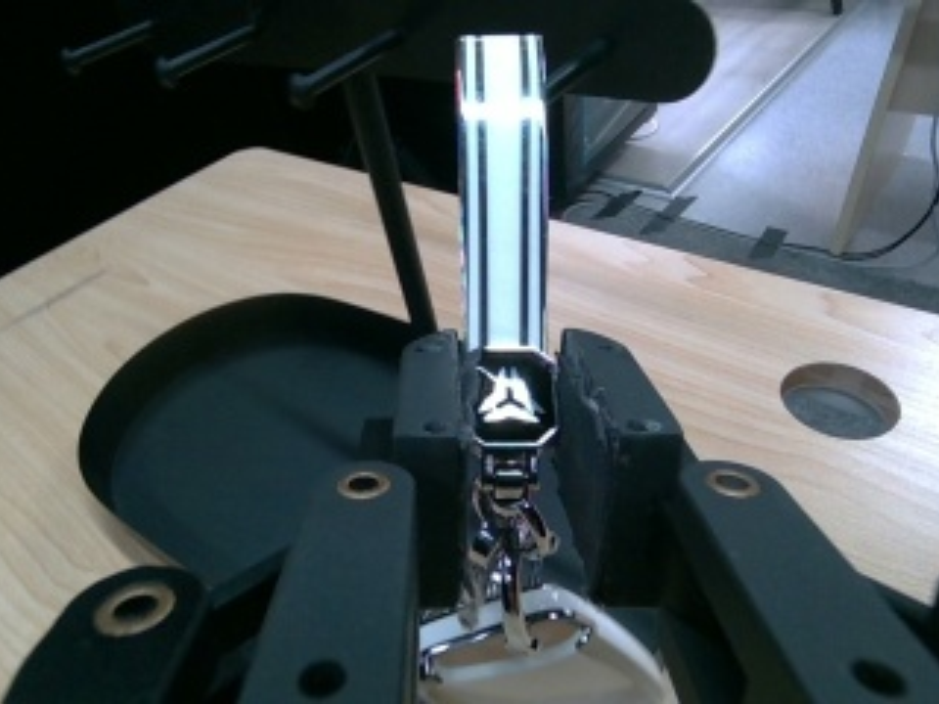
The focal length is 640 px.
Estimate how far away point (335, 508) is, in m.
0.07
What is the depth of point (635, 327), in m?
0.35
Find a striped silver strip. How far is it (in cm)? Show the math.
Pixel: (500, 110)
Opposite edges: (462, 194), (544, 192)
Size in pixels = √((544 − 462)² + (194 − 192)²) = 82 px
Physical size ≈ 1.3 cm
Distance = focal length × physical size / size in pixels = 640 × 1.3 / 82 = 10.1 cm
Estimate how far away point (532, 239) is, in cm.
9.9
